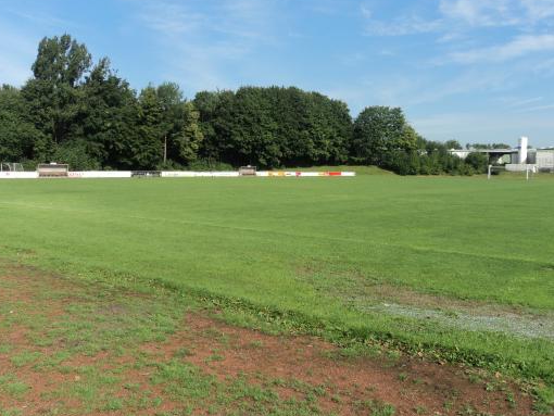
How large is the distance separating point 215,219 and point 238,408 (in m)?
15.2

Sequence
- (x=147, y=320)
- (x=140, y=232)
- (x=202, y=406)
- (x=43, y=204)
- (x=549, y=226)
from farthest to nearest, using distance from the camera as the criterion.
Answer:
(x=43, y=204) > (x=549, y=226) > (x=140, y=232) > (x=147, y=320) > (x=202, y=406)

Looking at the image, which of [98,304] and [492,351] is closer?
[492,351]

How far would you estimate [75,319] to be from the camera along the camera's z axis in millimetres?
6597

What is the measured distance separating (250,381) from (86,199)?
27.7m

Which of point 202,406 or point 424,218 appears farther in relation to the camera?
point 424,218

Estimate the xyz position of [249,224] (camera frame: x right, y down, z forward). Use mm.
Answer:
(-1023, 599, 18020)

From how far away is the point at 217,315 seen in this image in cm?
697

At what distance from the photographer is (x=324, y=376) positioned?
4904mm

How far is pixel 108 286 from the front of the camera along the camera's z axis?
8.58 meters

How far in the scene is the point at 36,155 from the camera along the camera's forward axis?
7927 centimetres

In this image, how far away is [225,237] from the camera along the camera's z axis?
47.3 feet

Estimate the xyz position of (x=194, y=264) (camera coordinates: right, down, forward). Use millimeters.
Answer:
(-1752, 1205, 10444)

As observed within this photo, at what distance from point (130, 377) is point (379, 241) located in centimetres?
1036

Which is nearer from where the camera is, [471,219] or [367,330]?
[367,330]

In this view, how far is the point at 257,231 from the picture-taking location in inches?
622

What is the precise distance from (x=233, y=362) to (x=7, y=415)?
6.94 feet

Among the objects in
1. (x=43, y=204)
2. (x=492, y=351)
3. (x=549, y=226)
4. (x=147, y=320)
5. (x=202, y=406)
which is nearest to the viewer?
(x=202, y=406)

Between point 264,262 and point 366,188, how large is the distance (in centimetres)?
3794

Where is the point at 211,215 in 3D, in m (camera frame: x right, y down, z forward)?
(-2.81, 0.32, 20.81)

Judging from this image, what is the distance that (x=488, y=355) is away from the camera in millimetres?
5450

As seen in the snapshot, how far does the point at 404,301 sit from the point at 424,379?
9.88ft

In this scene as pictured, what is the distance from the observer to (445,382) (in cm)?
483
